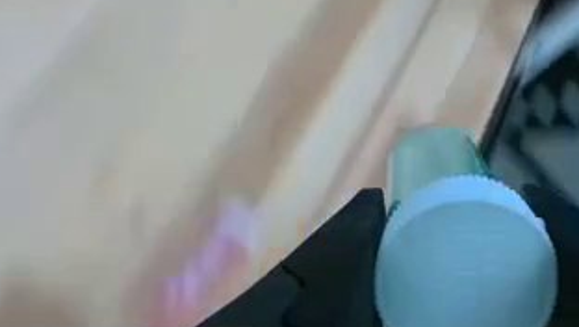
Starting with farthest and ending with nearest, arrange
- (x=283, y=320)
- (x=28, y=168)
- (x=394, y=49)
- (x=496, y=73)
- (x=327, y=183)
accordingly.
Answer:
1. (x=496, y=73)
2. (x=394, y=49)
3. (x=327, y=183)
4. (x=28, y=168)
5. (x=283, y=320)

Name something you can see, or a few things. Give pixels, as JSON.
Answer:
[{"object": "pale green medicine bottle", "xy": [437, 158]}]

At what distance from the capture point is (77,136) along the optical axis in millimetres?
318

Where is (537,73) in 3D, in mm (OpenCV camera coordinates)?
(225, -81, 514)

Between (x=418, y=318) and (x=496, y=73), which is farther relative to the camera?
(x=496, y=73)

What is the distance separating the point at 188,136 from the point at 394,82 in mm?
162

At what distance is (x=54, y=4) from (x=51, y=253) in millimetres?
121

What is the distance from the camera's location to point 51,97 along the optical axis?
0.312 meters

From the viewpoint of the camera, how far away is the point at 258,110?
37.2 centimetres

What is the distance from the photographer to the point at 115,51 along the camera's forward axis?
32.9cm

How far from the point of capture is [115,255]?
0.326m

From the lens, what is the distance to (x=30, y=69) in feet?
1.010

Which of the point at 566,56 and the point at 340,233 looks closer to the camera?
the point at 340,233

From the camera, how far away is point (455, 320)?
7.7 centimetres

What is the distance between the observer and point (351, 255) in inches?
3.08

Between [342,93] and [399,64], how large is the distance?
59mm

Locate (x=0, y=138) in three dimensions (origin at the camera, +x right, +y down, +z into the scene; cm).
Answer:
(-13.0, -1.3, 30.1)

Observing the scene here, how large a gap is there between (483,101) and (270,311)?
1.488 feet
